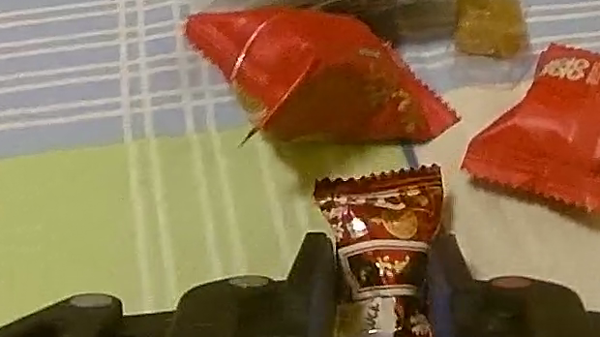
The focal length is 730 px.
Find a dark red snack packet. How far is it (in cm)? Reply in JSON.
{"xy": [308, 76], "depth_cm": 17.1}
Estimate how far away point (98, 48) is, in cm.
21.4
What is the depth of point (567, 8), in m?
0.249
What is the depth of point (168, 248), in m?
0.172
